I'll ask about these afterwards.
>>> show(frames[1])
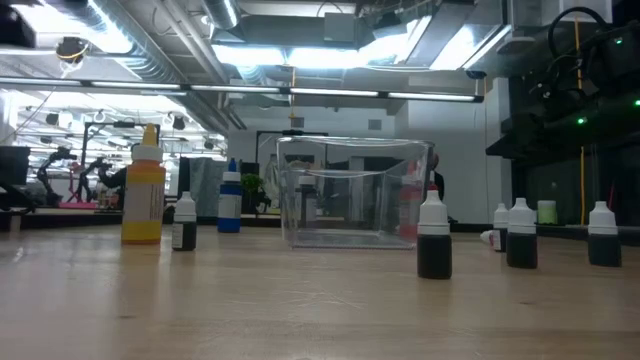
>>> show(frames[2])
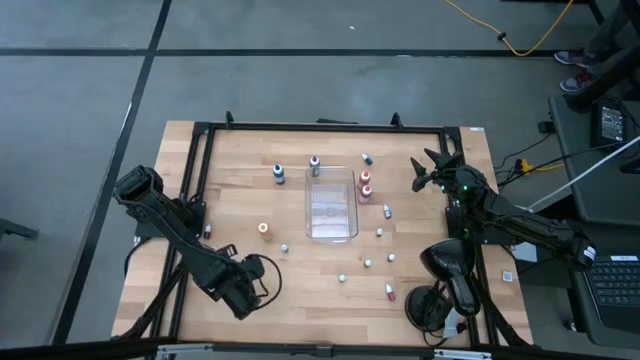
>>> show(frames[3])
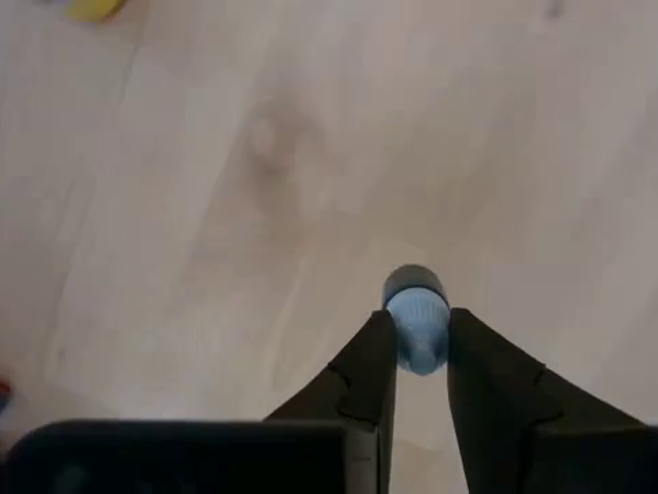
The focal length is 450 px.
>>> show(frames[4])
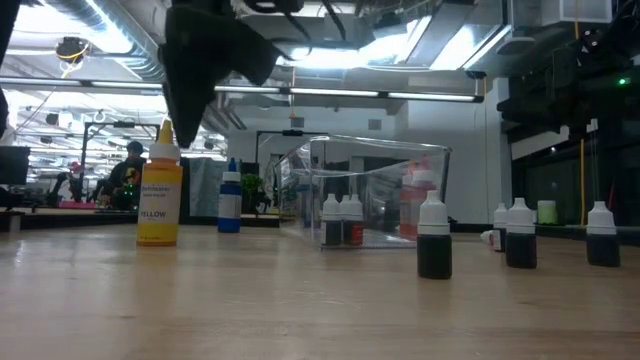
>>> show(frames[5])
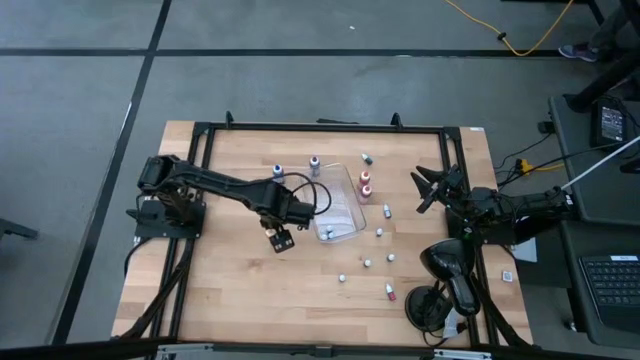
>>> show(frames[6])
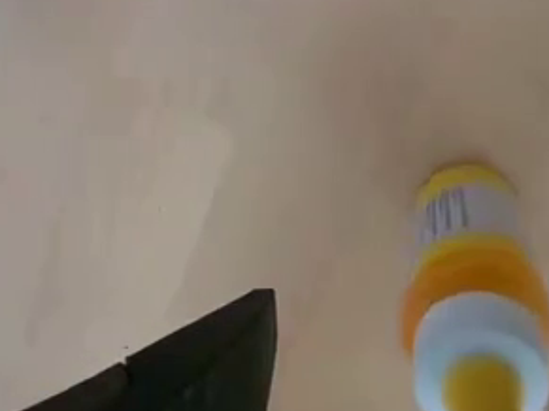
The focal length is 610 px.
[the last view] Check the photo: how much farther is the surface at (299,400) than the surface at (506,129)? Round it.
6 cm.
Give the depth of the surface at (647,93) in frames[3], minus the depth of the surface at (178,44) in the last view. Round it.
-4 cm.
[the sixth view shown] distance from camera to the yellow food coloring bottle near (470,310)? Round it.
12 cm.
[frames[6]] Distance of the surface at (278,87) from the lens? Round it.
20 cm.
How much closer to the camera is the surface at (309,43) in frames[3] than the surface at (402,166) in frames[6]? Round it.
3 cm.
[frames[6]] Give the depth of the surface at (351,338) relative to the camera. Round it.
23 cm.
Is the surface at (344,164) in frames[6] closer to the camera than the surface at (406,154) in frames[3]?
Nope.
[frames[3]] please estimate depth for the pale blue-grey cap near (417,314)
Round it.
9 cm.
